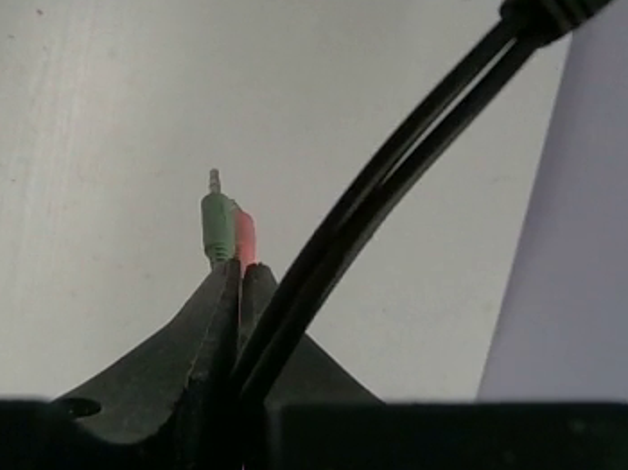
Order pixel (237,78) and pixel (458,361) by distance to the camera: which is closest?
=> pixel (237,78)
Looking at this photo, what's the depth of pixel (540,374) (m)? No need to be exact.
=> 0.70
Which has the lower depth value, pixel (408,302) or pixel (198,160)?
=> pixel (198,160)
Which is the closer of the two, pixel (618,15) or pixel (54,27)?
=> pixel (54,27)
